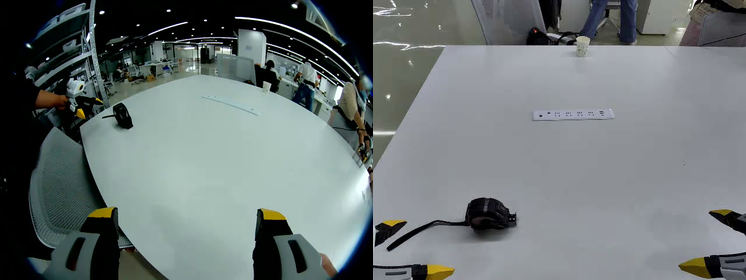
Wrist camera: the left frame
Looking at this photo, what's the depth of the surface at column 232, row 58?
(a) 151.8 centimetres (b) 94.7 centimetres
b
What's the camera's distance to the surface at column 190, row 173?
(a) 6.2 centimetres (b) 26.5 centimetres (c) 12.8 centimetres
b
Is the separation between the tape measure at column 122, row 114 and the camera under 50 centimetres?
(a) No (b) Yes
b
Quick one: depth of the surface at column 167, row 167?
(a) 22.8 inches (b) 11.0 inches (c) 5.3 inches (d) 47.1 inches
b
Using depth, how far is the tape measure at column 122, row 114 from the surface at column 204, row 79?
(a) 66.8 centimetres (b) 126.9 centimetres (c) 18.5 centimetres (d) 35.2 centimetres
a
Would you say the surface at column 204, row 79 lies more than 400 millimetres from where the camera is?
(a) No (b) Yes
b
